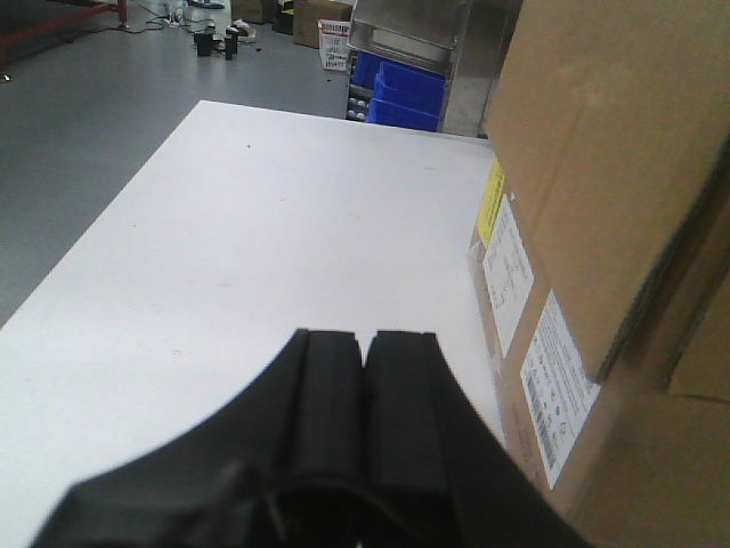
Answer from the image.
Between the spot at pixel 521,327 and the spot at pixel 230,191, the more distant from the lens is the spot at pixel 230,191.
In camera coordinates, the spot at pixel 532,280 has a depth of 30.1 centimetres.
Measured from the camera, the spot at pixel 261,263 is 44.7 centimetres away.
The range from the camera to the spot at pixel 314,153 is 64.8 centimetres.
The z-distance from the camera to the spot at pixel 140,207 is 49.0 centimetres.
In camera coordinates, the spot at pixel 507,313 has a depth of 34.3 centimetres.
